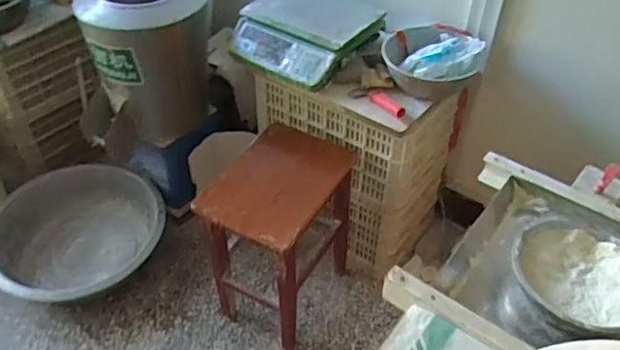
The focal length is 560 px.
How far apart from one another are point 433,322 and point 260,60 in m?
0.825

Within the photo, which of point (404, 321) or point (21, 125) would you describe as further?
point (21, 125)

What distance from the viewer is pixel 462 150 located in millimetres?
1709

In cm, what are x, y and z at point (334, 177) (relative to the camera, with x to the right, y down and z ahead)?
(6.0, 0.7, 138.9)

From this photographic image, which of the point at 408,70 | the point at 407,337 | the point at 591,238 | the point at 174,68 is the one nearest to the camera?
the point at 407,337

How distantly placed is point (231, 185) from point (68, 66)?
2.881 ft

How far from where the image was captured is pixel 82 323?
1.605 meters

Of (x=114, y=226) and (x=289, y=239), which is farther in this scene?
(x=114, y=226)

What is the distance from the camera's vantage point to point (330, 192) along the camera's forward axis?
4.433ft

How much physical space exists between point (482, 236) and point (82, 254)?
4.242 feet

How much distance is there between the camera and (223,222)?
125.1 cm

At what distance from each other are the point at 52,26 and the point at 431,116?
1.190m

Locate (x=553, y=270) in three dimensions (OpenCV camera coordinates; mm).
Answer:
(457, 180, 1055)

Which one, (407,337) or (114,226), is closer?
(407,337)

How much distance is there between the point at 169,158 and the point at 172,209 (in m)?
0.167

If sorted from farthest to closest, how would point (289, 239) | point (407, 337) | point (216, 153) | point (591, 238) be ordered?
point (216, 153)
point (289, 239)
point (591, 238)
point (407, 337)

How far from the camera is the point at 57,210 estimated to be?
6.053 feet

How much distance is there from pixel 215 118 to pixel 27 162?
0.746 metres

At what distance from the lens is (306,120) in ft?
5.038

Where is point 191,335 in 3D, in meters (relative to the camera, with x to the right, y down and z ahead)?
(-0.338, 0.455, 1.574)

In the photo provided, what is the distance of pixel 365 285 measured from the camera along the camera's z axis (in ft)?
5.747

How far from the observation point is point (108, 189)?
1909 mm

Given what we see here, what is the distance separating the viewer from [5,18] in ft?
5.478
